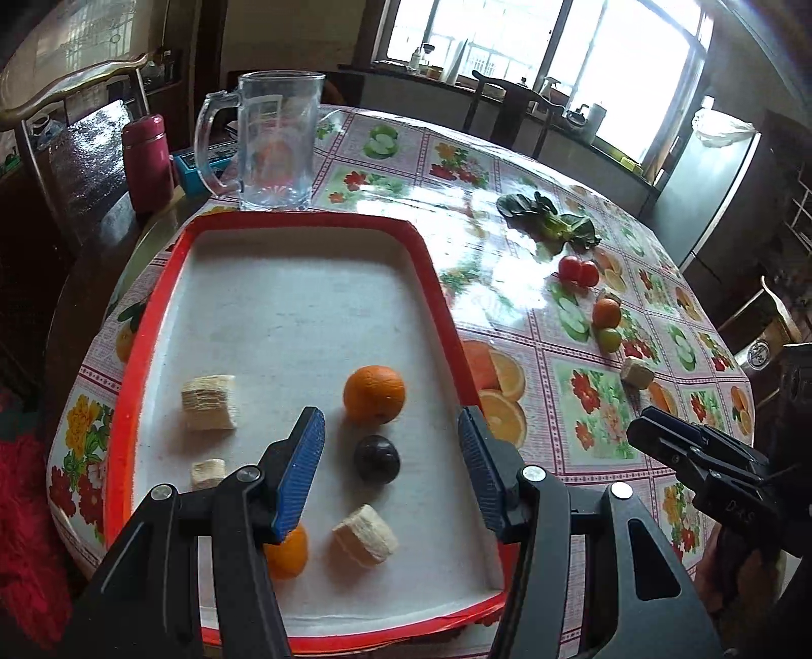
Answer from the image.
the orange at (x=373, y=390)_width: 3.4 centimeters
lens-to-orange at (x=373, y=390) distance: 16.2 centimeters
